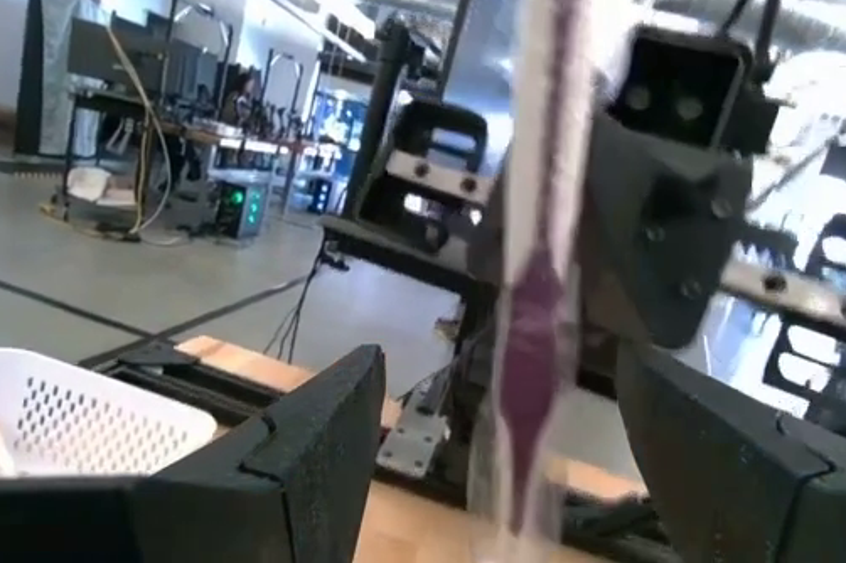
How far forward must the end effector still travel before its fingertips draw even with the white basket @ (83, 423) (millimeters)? That'd be 251 mm.
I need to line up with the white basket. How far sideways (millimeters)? Approximately 289 mm to the left.
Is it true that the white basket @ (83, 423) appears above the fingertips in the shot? No.
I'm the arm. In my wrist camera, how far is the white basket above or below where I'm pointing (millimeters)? Moving 200 mm down aligns it.
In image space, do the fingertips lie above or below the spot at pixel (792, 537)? The fingertips appear above the spot at pixel (792, 537) in the picture.
